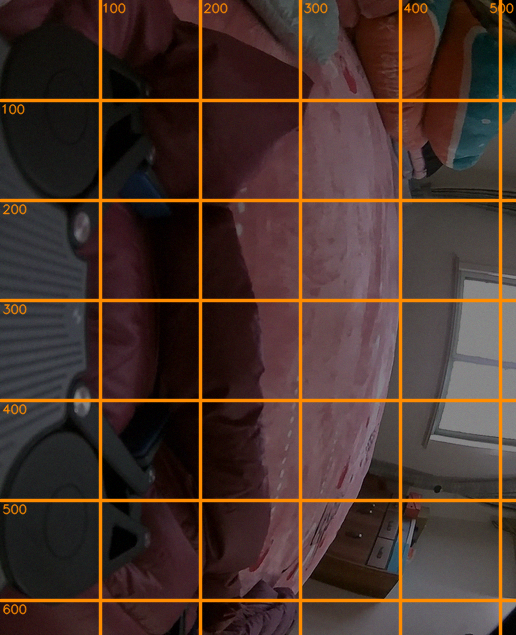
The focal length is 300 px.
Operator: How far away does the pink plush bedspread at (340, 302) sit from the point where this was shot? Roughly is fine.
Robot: 0.4 m
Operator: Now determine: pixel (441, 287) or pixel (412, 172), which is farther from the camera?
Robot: pixel (441, 287)
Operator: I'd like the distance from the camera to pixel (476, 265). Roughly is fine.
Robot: 1.6 m
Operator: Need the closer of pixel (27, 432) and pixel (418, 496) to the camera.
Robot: pixel (27, 432)
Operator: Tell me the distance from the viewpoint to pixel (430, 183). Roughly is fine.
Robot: 1.7 m
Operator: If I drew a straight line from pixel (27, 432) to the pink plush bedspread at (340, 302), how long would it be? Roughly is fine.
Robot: 0.4 m
